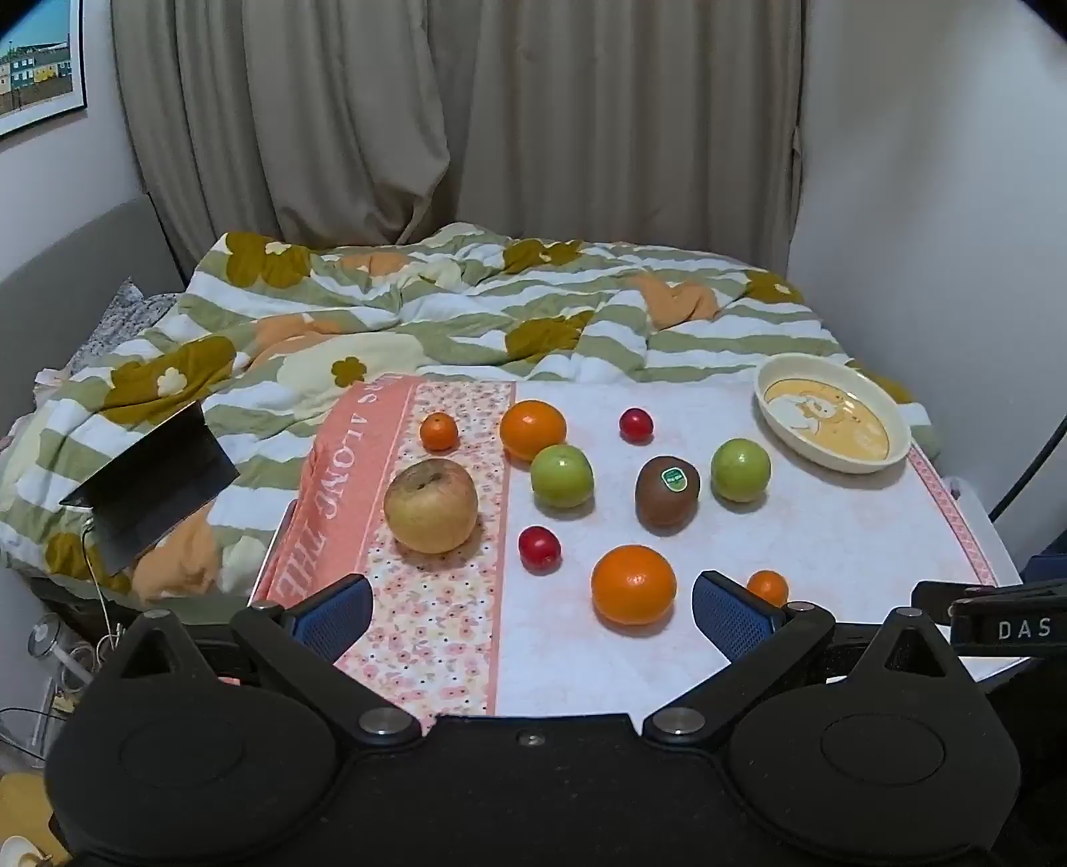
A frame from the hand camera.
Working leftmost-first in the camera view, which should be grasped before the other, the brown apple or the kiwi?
the brown apple
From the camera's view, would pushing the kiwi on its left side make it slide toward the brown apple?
no
